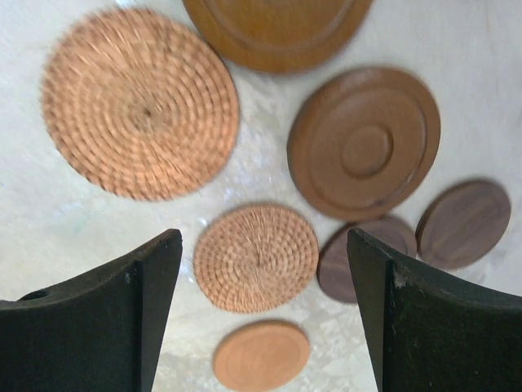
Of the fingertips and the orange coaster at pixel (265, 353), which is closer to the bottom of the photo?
The orange coaster at pixel (265, 353) is nearer the bottom of the photo than the fingertips.

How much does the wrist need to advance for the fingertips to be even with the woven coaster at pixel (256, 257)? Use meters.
Measured along the approach axis, the fingertips are short of the woven coaster at pixel (256, 257) by 0.037 meters.

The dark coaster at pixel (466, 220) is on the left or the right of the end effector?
Relative to the gripper, the dark coaster at pixel (466, 220) is on the right.

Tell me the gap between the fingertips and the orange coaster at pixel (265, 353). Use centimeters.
The orange coaster at pixel (265, 353) sits 18.9 centimeters from the gripper's fingertips.

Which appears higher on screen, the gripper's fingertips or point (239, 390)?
The gripper's fingertips are higher in the image.

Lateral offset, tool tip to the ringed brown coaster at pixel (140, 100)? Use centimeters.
The side offset from the fingertips to the ringed brown coaster at pixel (140, 100) works out to 6.9 centimeters to the left.

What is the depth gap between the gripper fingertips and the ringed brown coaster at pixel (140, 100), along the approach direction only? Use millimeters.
The approach depth from the fingertips to the ringed brown coaster at pixel (140, 100) is about 75 millimeters.

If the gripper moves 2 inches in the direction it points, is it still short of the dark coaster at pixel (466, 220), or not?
yes

